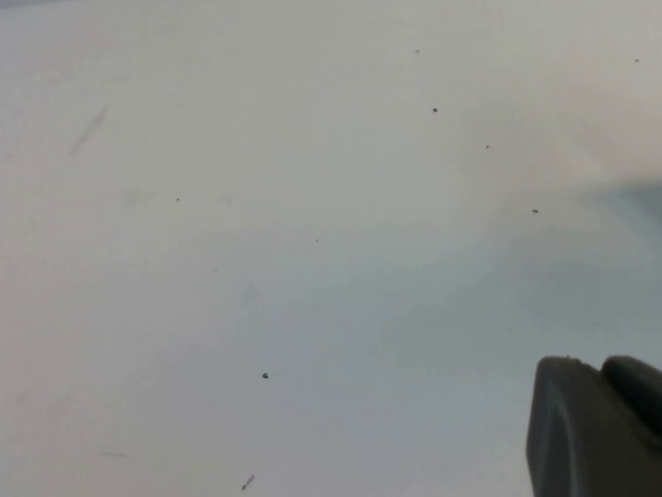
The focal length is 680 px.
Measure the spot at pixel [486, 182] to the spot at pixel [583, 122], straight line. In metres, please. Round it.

approximately 0.07 metres

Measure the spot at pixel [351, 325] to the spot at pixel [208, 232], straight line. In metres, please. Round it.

approximately 0.10 metres

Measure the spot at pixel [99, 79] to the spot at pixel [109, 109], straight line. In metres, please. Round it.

approximately 0.05 metres

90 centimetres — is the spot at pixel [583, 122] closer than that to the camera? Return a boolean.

true

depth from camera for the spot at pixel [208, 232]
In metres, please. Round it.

approximately 0.36 metres

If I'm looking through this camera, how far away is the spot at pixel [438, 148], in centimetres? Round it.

approximately 38 centimetres

